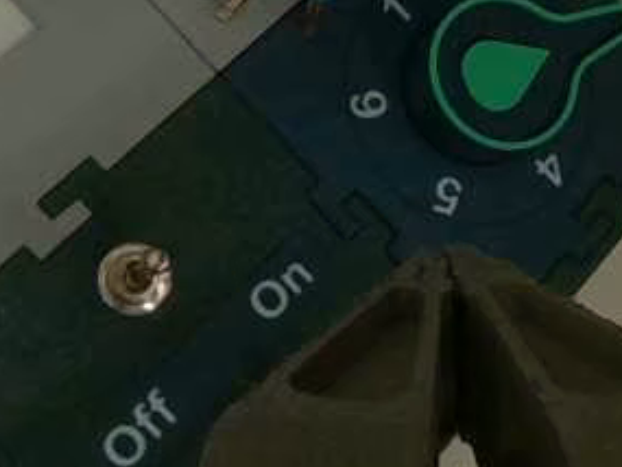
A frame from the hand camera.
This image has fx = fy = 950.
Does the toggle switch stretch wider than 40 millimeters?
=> no
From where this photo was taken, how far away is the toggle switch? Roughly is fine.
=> 223 millimeters
